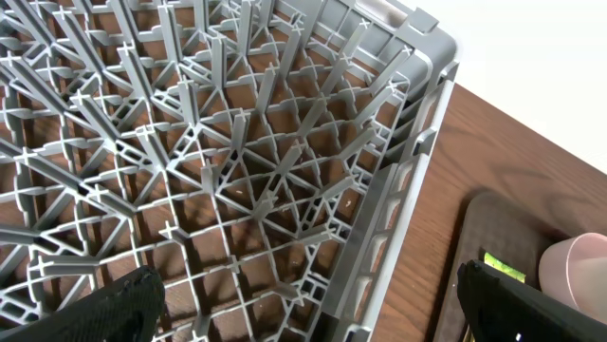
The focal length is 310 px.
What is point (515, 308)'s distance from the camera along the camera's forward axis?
0.223 ft

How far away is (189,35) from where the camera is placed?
13.76 inches

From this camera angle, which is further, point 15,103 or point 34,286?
point 15,103

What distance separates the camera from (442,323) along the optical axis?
1.122 feet

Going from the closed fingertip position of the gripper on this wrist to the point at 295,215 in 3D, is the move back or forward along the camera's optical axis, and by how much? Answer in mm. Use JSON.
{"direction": "forward", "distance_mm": 225}

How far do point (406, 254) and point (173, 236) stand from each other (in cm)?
25.3

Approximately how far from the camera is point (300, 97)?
1.202 ft

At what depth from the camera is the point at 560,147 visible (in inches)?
18.84

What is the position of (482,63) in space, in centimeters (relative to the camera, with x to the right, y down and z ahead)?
(23.9, -14.6, 41.3)

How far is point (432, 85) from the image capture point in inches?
13.93

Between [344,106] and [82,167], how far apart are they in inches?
11.31

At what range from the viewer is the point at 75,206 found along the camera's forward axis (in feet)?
0.880

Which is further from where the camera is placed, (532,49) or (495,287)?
(532,49)

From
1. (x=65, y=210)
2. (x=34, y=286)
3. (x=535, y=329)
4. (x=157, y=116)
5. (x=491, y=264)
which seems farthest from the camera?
(x=491, y=264)

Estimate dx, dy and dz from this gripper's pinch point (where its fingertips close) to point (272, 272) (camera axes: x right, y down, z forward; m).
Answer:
(-0.032, 0.067, 0.212)

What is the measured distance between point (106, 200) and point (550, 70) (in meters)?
0.519

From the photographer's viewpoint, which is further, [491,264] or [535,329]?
[491,264]

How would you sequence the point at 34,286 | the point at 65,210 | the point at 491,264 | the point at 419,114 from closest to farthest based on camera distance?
the point at 34,286, the point at 65,210, the point at 419,114, the point at 491,264

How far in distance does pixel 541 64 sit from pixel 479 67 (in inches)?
2.70

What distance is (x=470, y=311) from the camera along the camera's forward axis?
85 mm

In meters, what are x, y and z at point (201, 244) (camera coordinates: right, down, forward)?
(-0.101, 0.071, 0.298)

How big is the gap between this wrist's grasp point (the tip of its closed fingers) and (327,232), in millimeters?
223

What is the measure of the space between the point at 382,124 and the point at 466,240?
17.7 centimetres

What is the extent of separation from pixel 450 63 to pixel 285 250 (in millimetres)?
269

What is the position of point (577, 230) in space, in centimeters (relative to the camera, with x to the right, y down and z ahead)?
(39.1, 8.5, 43.9)

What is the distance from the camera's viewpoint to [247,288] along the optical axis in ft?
0.975

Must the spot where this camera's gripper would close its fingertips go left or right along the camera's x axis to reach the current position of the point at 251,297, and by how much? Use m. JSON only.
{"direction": "left", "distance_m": 0.051}
